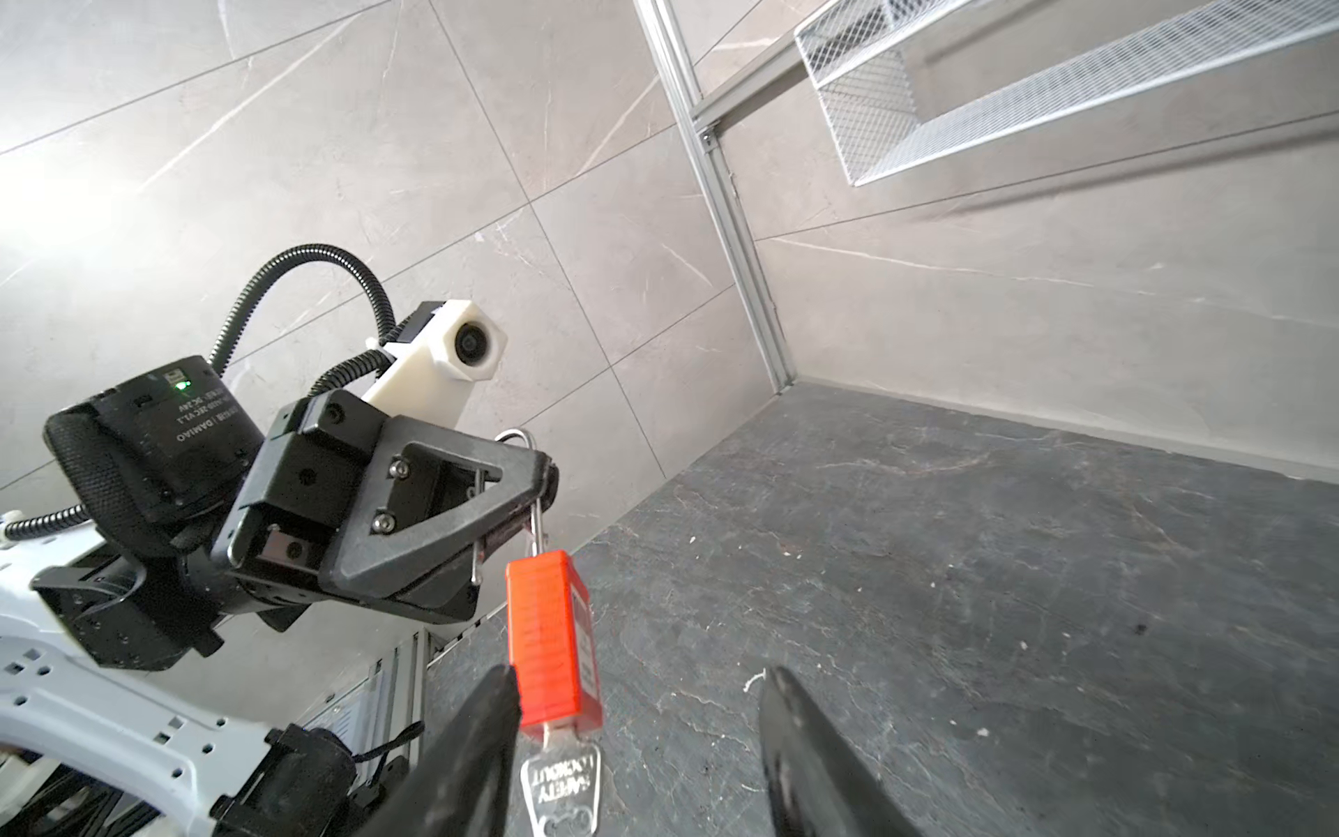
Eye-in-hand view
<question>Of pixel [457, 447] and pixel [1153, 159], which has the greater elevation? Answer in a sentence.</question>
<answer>It's pixel [457, 447].</answer>
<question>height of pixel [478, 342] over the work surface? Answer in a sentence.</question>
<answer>Its height is 13in.</answer>
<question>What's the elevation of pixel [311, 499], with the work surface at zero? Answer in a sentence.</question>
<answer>It's 13in up.</answer>
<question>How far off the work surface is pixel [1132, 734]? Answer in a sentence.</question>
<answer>Its height is 0in.</answer>
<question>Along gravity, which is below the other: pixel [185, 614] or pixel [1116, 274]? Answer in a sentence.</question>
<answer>Pixel [1116, 274] is lower.</answer>
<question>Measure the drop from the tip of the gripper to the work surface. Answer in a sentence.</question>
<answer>The tips are 11in up.</answer>
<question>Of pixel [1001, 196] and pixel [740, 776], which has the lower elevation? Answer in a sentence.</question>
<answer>It's pixel [740, 776].</answer>
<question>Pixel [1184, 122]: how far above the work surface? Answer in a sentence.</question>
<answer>Its height is 9in.</answer>
